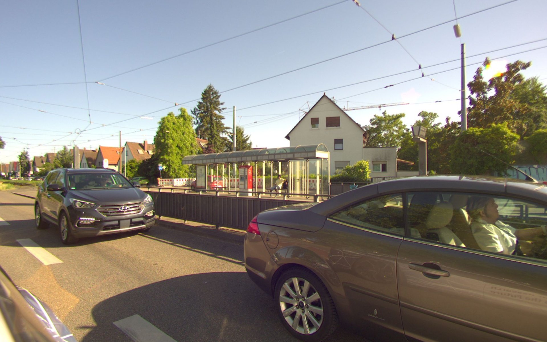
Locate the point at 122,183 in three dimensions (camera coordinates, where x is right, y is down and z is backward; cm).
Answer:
(-412, 38, -799)

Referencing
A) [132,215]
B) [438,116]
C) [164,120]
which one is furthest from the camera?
[164,120]

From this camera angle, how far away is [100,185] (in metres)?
8.28

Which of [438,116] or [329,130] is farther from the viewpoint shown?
[438,116]

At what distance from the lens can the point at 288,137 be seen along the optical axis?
37.5 meters

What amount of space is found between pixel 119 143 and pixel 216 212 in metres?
59.4

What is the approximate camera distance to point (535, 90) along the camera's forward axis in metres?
36.8

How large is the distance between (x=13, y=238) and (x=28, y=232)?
0.98 meters

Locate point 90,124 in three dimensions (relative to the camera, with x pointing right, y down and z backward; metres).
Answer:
(-12.83, -3.21, -20.38)

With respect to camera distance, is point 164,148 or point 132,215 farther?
point 164,148

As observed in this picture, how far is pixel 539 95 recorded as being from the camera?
1450 inches

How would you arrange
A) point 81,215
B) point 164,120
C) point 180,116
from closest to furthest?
point 81,215
point 164,120
point 180,116

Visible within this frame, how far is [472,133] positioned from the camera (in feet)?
62.3

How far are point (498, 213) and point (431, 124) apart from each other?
150 ft

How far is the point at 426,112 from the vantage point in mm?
42202

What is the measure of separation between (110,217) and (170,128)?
41880 millimetres

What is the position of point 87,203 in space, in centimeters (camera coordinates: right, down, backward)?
(-403, 72, -629)

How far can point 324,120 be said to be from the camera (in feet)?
119

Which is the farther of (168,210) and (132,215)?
(168,210)

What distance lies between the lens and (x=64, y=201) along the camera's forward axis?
622 cm

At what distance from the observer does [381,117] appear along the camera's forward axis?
57.6 m

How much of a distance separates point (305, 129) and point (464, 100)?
1933 centimetres

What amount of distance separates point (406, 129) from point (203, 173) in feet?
146
